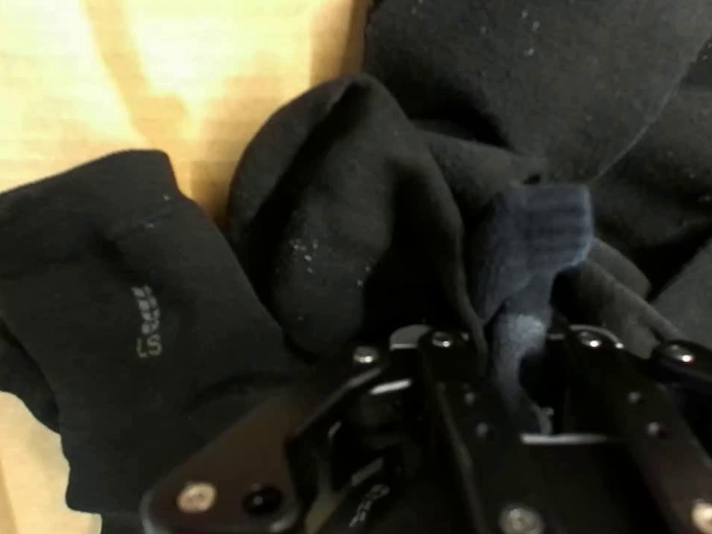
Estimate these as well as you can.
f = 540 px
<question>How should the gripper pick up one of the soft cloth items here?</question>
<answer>Pinch a fold gently, then lift slowly.</answer>
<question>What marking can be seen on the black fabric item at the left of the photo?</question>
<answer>It has a small patch of pale lettering on it.</answer>
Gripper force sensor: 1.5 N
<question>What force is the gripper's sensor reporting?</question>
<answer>The gripper's sensor is reporting a force of 1.5 N.</answer>
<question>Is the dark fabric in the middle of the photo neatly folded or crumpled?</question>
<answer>It is crumpled, lying in loose folds.</answer>
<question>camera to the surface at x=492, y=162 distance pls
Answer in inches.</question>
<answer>5.6</answer>
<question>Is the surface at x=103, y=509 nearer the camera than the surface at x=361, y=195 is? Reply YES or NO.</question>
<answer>NO</answer>
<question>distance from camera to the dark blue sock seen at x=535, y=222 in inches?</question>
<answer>5.2</answer>
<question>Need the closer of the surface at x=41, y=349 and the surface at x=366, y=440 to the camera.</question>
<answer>surface at x=366, y=440</answer>
